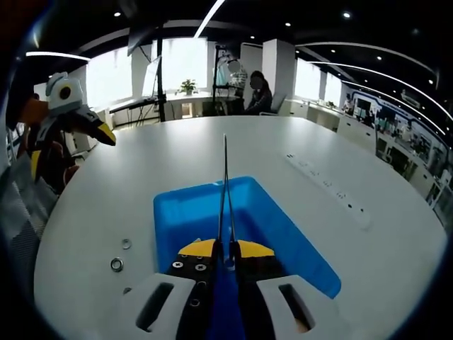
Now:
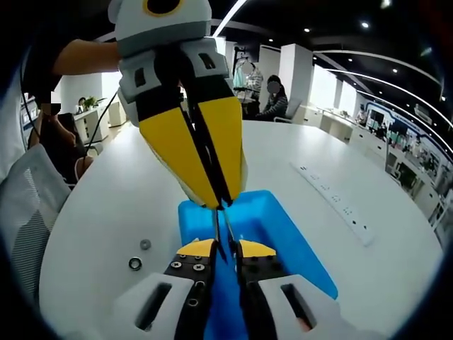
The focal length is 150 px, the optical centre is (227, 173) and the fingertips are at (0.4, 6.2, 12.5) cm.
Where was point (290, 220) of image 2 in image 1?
[278, 208]
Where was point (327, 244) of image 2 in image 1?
[323, 231]
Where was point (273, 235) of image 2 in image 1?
[261, 224]
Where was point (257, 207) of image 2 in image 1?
[240, 196]
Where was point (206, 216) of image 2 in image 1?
[185, 209]
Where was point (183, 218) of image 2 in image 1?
[159, 211]
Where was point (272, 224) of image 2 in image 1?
[258, 212]
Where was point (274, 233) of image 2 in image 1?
[262, 222]
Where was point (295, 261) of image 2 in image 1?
[289, 251]
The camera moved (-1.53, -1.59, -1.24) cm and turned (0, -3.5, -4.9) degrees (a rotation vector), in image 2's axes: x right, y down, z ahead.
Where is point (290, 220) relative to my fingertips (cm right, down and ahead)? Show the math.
Same point in image 1: (278, 208)
Lens distortion: too large to triangulate
Depth: about 15.4 cm
Right of the camera: about 7.2 cm
Down from the camera: about 5.4 cm
Offset = (right, down, depth) - fingertips = (7.2, 5.4, 15.4) - (0.4, 6.2, 12.5) = (6.8, -0.8, 2.9) cm
Between the fingers? no
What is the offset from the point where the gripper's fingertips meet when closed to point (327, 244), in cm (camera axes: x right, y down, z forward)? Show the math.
Same point in image 1: (323, 231)
Lens distortion: too large to triangulate
Depth: about 17.4 cm
Right of the camera: about 15.5 cm
Down from the camera: about 11.1 cm
Offset = (right, down, depth) - fingertips = (15.5, 11.1, 17.4) - (0.4, 6.2, 12.5) = (15.1, 4.9, 4.9) cm
Between the fingers? no
